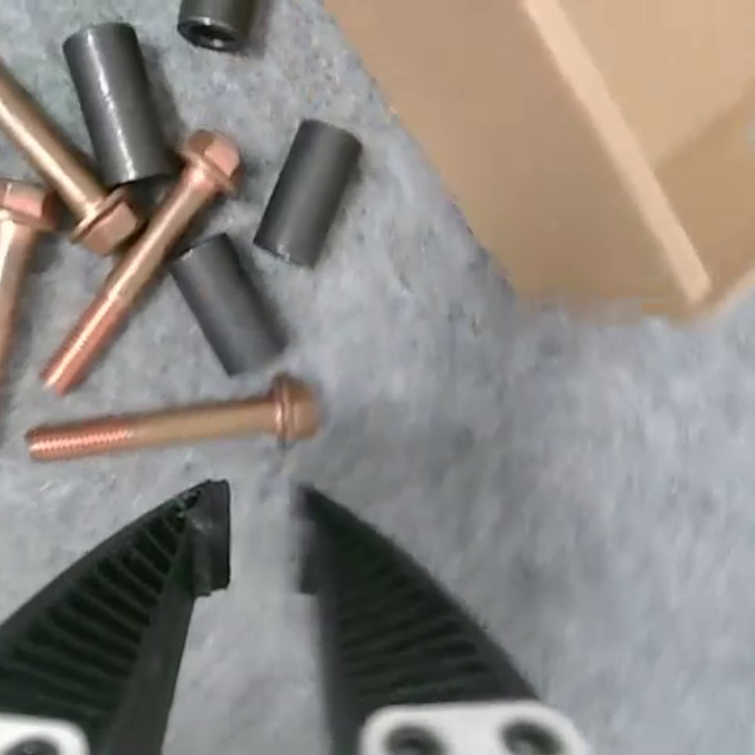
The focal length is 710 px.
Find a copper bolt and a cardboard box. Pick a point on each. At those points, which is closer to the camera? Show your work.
Copper bolt: at (209, 153), depth: about 17.2 cm
Cardboard box: at (595, 129), depth: about 14.0 cm
Depths: 14.0 < 17.2
Closer: cardboard box
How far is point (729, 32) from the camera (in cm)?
22.7
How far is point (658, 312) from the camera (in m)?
0.17
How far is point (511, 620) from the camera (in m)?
0.24
